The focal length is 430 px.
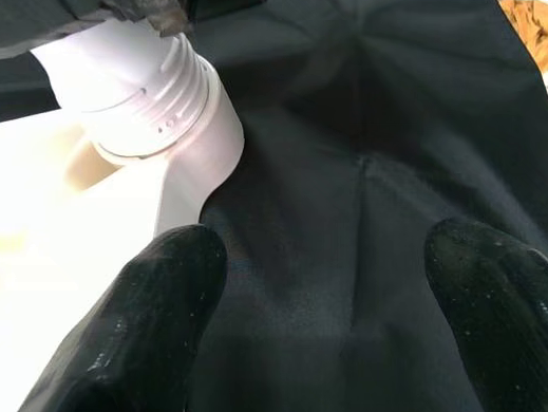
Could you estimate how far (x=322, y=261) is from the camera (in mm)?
150

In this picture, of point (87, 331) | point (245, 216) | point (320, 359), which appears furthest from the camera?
point (245, 216)

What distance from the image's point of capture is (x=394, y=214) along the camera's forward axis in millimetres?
156

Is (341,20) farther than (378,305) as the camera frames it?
Yes

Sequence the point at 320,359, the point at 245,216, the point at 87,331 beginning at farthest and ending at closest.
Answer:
the point at 245,216 → the point at 320,359 → the point at 87,331

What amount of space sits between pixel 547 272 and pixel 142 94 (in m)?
0.122

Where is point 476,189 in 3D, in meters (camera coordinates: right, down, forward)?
(0.073, -0.006, 0.153)

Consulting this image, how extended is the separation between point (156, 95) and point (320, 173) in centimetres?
6.8

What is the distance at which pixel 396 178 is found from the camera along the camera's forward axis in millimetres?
164

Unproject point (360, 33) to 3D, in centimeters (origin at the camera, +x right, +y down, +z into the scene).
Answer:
(4.2, -8.4, 20.7)

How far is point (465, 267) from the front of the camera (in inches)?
3.19

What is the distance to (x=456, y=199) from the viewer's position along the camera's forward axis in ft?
0.505

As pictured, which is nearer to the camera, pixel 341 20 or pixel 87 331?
pixel 87 331

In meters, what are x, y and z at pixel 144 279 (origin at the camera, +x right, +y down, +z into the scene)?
(-0.021, 0.012, 0.070)

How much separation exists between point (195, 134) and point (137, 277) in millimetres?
92

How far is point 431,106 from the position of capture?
176mm

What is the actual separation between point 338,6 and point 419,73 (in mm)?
61

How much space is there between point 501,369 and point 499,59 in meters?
0.163

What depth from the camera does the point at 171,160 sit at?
0.154m

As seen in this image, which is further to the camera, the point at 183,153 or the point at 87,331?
the point at 183,153

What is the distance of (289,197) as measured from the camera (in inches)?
6.62

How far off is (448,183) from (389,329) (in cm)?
6.0

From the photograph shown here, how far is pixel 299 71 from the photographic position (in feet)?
0.670
